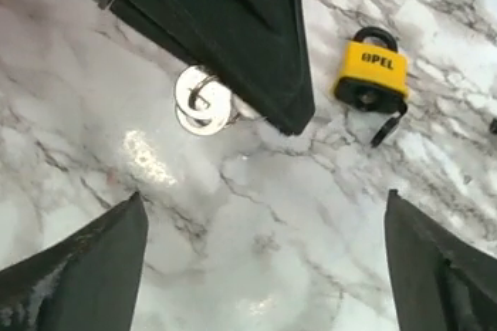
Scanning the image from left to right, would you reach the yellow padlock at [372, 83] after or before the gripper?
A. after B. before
A

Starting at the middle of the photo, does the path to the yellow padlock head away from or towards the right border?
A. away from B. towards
B

